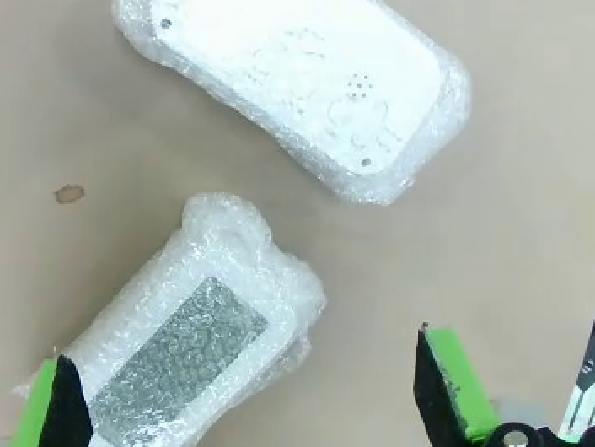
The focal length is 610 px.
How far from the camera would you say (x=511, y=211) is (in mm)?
368

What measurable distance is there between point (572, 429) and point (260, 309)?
1.679ft

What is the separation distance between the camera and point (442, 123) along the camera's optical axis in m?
0.29

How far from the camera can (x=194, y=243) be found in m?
0.28

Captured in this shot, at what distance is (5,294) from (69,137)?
100 mm

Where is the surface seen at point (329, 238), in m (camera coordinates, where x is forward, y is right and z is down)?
(0.347, 0.018, 0.009)

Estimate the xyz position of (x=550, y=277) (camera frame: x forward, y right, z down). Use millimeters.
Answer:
(389, 172, 38)

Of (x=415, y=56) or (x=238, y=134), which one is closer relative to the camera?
(x=415, y=56)

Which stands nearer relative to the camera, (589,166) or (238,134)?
(238,134)

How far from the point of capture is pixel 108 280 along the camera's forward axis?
329mm

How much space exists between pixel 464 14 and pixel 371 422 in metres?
0.26

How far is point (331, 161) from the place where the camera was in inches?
11.04

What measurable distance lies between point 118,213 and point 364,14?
0.17 meters

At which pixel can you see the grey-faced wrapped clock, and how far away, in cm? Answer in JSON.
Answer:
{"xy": [179, 356], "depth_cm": 29.5}

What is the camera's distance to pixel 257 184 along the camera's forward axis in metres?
0.33

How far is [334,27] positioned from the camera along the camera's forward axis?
262 millimetres

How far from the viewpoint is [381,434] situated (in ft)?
1.30

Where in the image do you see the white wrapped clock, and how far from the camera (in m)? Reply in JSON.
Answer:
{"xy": [289, 46], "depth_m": 0.261}
